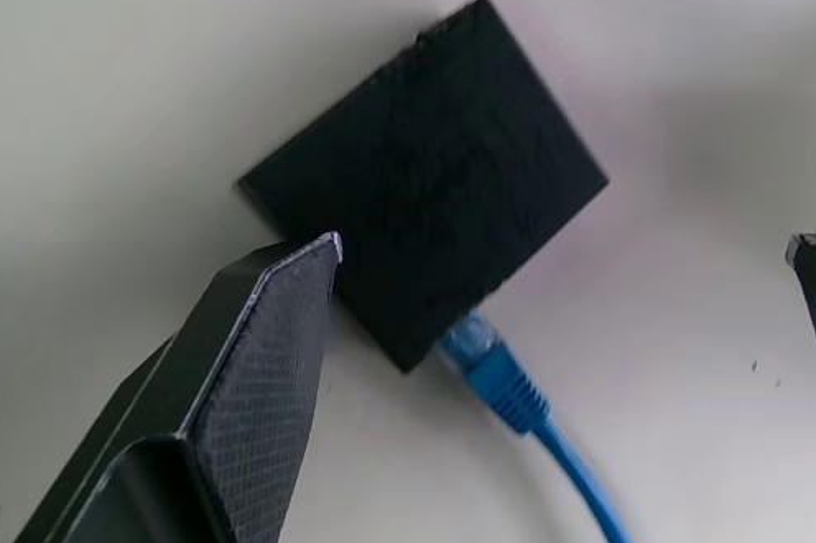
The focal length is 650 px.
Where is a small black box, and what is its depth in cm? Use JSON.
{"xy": [423, 176], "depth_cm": 10.7}
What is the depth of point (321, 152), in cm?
9.9
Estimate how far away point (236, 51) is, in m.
0.106
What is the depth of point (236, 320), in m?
0.068
